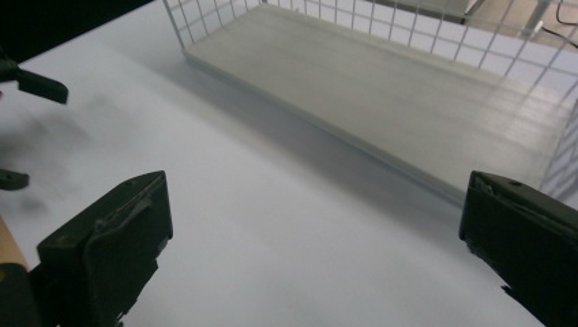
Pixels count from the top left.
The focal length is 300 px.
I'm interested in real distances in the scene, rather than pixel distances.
A straight line from point column 71, row 112 to point column 442, row 78 would be 41 centimeters long.
The camera sees point column 390, row 191 at a depth of 24 centimeters.
Along the viewing axis, point column 211, row 48 lies beyond point column 427, row 213 by 14 centimeters.
The z-distance from the camera to point column 306, row 247 is 22 centimeters.
Point column 71, row 112 has a depth from the camera of 34 centimeters.
Point column 442, row 78 has a depth from the camera of 29 centimeters.
The 3D distance between point column 211, row 48 and point column 488, row 284 comes to 36 centimeters.
The 3D distance between point column 306, row 247 and point column 427, row 213 comes to 10 centimeters.
